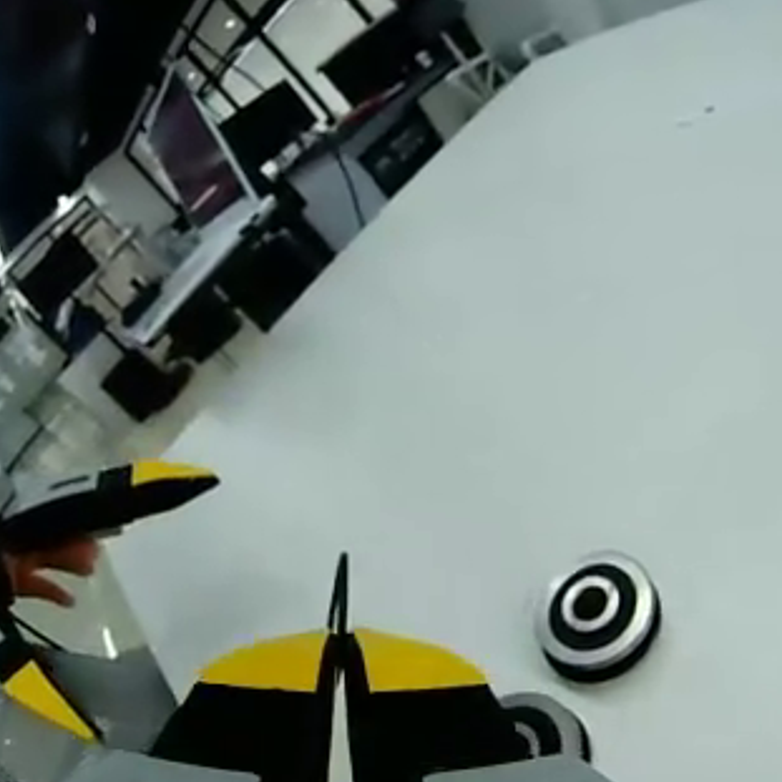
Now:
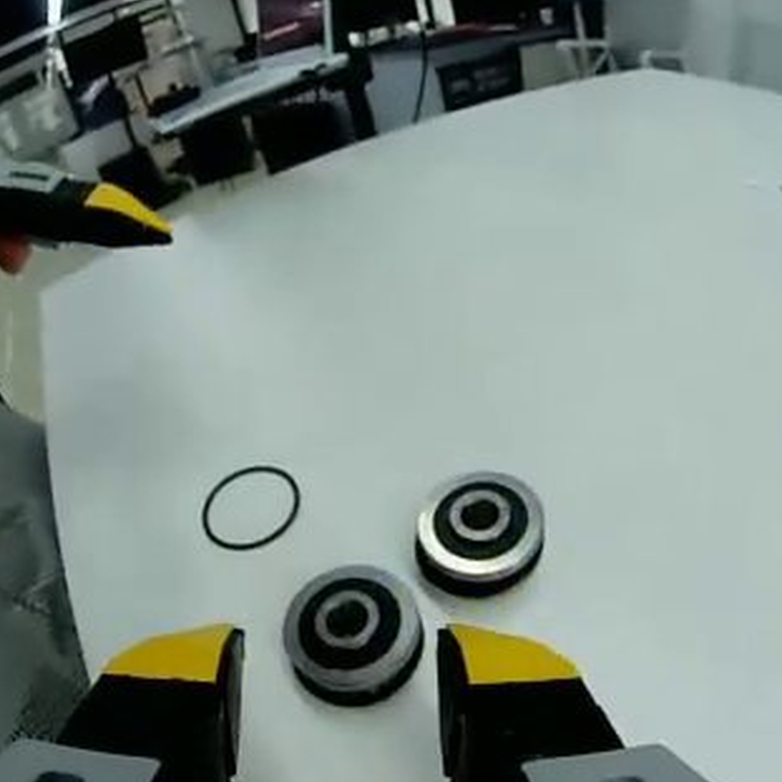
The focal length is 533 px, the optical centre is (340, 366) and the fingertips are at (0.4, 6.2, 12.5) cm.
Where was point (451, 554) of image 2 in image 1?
[579, 651]
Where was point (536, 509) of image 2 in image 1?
[637, 569]
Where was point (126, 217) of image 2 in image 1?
[173, 479]
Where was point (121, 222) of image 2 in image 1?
[171, 485]
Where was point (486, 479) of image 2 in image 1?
[581, 566]
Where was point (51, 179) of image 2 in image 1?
[91, 477]
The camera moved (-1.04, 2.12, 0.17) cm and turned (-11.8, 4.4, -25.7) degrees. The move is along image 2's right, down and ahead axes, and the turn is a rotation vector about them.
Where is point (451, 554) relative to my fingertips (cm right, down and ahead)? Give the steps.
Same point in image 1: (579, 651)
Lens distortion: too large to triangulate
Estimated depth ≈ 15.6 cm
Right of the camera ≈ 3.4 cm
Down from the camera ≈ 5.8 cm
Offset = (right, down, depth) − fingertips = (3.4, 5.8, 15.6) − (0.4, 6.2, 12.5) = (3.0, -0.4, 3.1) cm
If I closed now, would that point be between the fingertips? no
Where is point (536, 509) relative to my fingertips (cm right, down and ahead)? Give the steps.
Same point in image 1: (637, 569)
Lens distortion: too large to triangulate
Estimated depth ≈ 16.0 cm
Right of the camera ≈ 6.3 cm
Down from the camera ≈ 4.6 cm
Offset = (right, down, depth) − fingertips = (6.3, 4.6, 16.0) − (0.4, 6.2, 12.5) = (5.9, -1.6, 3.5) cm
If I closed now, would that point be between the fingertips? no
